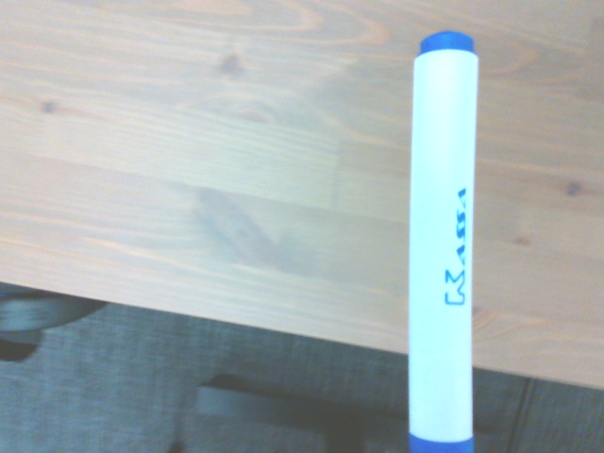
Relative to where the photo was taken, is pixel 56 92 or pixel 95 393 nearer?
pixel 56 92

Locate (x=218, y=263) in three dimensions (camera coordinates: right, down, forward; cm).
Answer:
(-5.4, 2.7, 36.3)

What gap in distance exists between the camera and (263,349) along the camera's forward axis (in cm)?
118.2

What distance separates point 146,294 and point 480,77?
244 mm

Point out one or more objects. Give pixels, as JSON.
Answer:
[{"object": "marker", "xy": [442, 237]}]

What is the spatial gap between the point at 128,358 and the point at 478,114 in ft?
3.435

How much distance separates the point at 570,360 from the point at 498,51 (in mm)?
199

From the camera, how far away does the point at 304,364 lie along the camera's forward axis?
1.185 meters

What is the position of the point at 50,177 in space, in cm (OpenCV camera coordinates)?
(-15.6, -2.7, 35.7)

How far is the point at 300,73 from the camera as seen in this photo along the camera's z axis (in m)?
0.334

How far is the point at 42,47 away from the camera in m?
0.339

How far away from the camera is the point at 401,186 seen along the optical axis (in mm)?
345

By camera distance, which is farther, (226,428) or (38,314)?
(226,428)

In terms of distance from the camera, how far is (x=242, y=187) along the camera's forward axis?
0.350 m

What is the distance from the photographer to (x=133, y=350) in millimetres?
1199

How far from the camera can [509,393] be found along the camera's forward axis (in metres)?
1.178

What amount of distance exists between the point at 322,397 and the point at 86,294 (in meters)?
0.902

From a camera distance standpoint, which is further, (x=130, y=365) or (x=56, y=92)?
(x=130, y=365)
